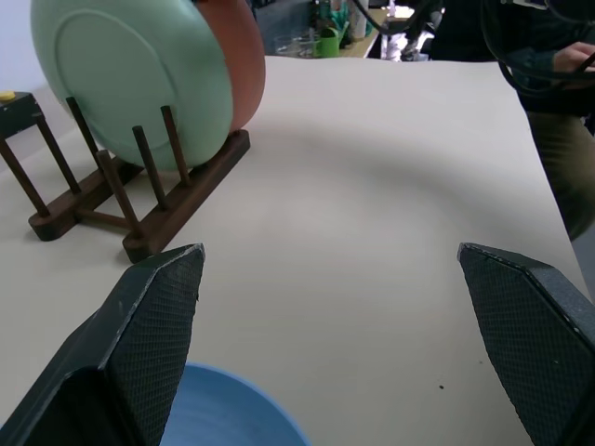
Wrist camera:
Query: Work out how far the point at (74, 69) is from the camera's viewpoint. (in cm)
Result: 30.3 centimetres.
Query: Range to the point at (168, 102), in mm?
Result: 296 millimetres.
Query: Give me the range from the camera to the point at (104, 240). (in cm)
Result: 32.3 centimetres.
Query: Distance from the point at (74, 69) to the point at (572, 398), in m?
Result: 0.372 metres.
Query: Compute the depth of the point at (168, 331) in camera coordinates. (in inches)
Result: 3.0 inches.
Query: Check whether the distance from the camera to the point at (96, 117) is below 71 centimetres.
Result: Yes.
